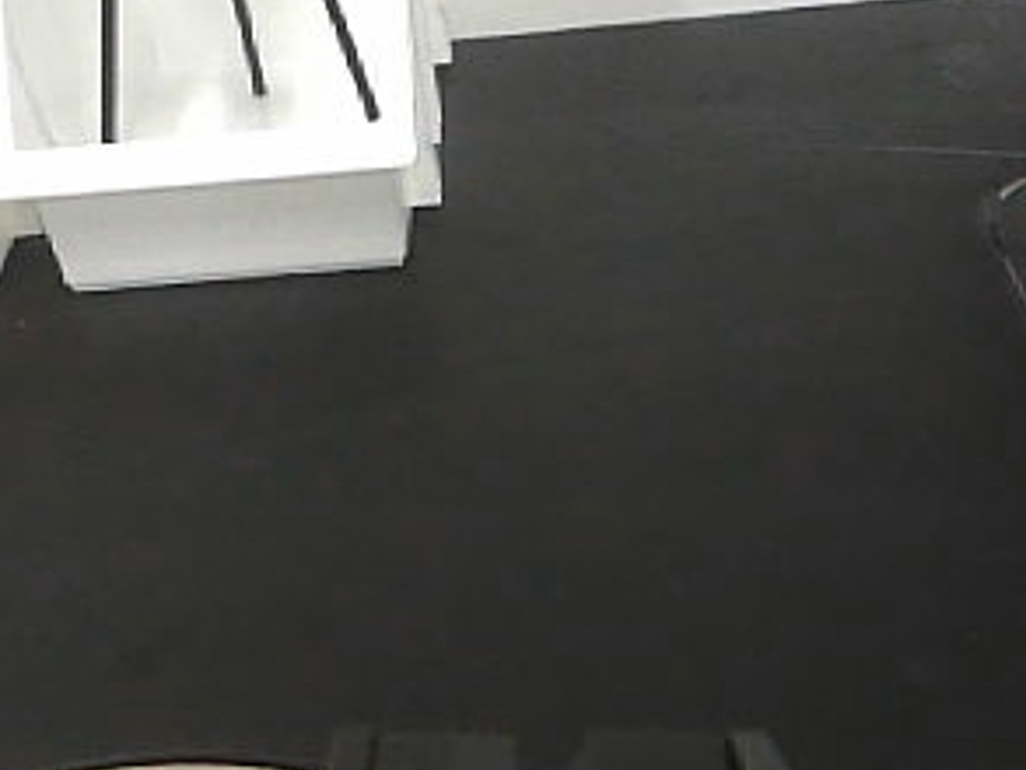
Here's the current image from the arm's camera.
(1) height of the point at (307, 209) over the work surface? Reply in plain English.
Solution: Relative to the work surface, the height of the point at (307, 209) is 3.0 centimeters.
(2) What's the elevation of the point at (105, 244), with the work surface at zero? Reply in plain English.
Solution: Measured up from the work surface, the point at (105, 244) is at 2.1 centimeters.
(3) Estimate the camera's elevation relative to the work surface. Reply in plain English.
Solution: The lens's height over the work surface is 33.0 centimeters.
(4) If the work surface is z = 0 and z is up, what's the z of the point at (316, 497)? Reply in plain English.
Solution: The point at (316, 497) is 0.0 centimeters above the work surface.
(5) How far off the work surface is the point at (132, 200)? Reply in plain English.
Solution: The point at (132, 200) is 4.2 centimeters above the work surface.
